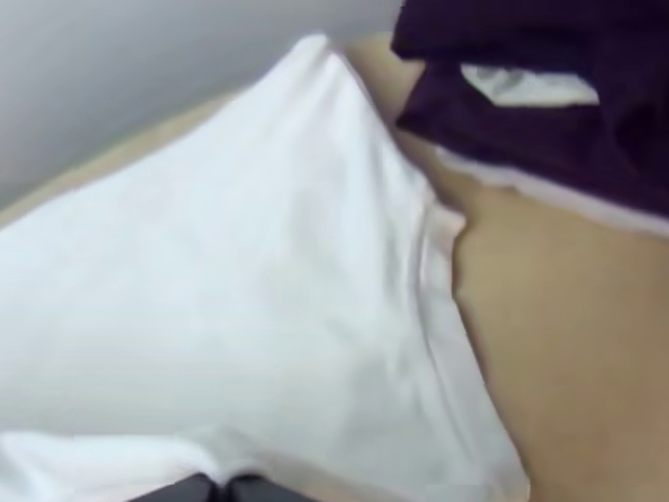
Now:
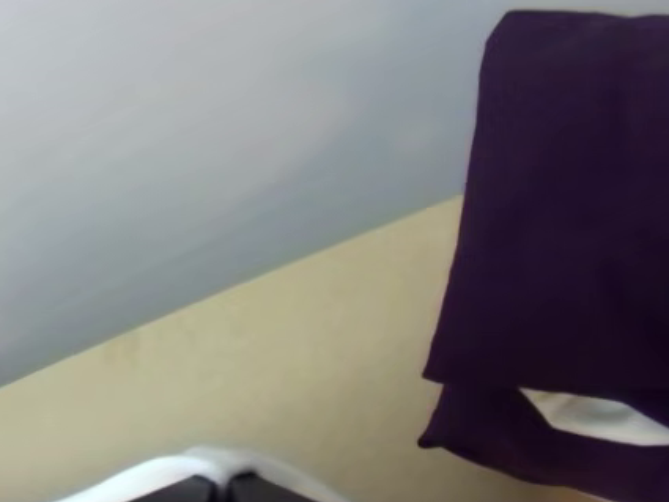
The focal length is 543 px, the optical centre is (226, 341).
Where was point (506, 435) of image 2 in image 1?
[458, 103]
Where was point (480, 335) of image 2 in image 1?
[429, 14]
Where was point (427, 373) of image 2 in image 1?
[394, 47]
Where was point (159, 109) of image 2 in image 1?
out of view
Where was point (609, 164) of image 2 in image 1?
out of view
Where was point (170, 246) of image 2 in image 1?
[186, 81]
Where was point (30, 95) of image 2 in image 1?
out of view
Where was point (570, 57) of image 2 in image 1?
out of view
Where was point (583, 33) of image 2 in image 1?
out of view
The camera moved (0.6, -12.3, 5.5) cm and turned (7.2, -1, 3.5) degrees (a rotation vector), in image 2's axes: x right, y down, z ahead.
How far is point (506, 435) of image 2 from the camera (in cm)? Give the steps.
Match in image 1: (458, 103)
Lens distortion: too large to triangulate
Depth by eye ≈ 17.7 cm
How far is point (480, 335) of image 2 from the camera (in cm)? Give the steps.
Match in image 1: (429, 14)
Lens distortion: too large to triangulate
Depth by eye ≈ 15.6 cm
